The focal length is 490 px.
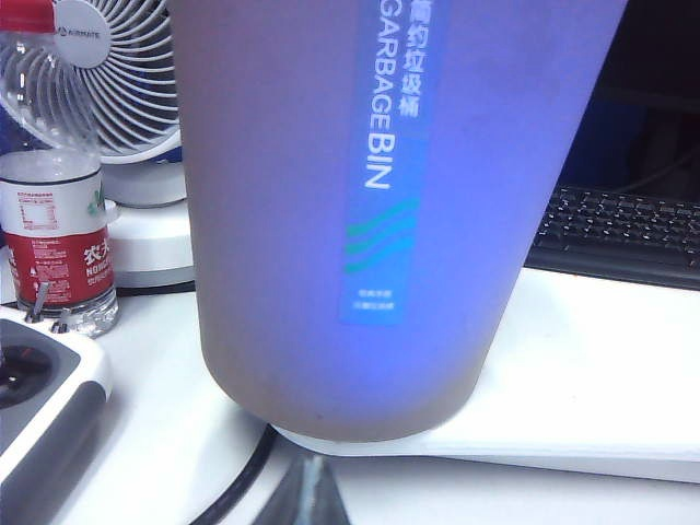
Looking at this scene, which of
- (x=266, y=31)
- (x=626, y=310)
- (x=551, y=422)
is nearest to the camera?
(x=266, y=31)

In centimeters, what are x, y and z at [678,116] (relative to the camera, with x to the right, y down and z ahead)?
(34.7, -16.0, 54.1)

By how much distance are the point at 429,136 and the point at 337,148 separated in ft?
0.096

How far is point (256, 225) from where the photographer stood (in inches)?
7.15

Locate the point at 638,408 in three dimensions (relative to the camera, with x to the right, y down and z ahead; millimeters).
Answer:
(157, 81, 280)

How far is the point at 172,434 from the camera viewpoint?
0.286 m

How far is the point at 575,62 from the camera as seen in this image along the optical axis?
15.9cm

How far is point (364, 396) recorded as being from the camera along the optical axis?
0.214 m

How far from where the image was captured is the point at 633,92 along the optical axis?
1.584ft

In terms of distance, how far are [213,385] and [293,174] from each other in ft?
0.685

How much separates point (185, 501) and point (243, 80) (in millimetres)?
205

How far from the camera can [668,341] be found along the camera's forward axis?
347 mm

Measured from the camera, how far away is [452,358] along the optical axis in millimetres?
220

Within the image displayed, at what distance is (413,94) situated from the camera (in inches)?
5.81

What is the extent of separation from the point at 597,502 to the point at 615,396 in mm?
60

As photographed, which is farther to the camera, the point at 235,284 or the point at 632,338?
the point at 632,338

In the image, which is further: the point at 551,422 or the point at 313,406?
the point at 551,422

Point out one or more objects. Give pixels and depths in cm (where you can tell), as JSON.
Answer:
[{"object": "white fan", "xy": [121, 76], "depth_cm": 36.7}, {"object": "water bottle", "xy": [53, 208]}, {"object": "mauve bucket", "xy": [360, 208], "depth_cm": 16.8}]
